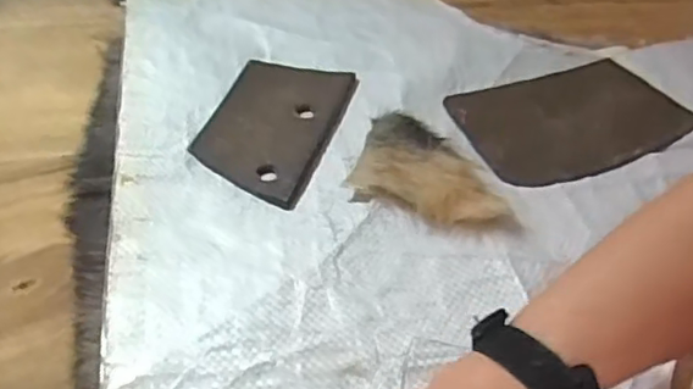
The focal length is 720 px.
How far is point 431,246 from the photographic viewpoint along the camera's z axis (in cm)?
49.2

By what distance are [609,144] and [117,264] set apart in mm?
401

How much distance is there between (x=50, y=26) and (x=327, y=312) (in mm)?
406

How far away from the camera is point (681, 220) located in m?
0.352

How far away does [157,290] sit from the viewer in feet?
1.458

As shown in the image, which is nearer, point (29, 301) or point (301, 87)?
point (29, 301)

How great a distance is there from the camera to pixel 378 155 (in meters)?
0.534

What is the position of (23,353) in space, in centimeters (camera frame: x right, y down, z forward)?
(-18.5, 9.1, 42.3)

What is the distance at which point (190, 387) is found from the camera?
40.1cm

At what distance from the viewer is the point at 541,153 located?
58.5 centimetres

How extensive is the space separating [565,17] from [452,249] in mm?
412

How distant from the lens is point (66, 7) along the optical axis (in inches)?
27.07

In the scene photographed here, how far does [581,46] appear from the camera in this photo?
708 millimetres

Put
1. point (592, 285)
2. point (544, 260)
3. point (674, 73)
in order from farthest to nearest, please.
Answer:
point (674, 73) > point (544, 260) > point (592, 285)

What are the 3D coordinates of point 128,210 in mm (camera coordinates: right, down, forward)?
(-146, 11, 491)

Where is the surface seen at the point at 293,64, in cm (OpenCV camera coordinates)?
(-4.7, -11.6, 64.5)

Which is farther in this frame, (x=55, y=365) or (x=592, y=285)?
(x=55, y=365)

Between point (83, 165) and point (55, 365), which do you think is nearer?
point (55, 365)

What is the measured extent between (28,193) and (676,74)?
1.875ft

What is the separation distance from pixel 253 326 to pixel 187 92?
9.36 inches

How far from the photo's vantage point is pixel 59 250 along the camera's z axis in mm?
478

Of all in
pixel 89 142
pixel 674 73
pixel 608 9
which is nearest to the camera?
pixel 89 142

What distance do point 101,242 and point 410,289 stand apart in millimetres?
200
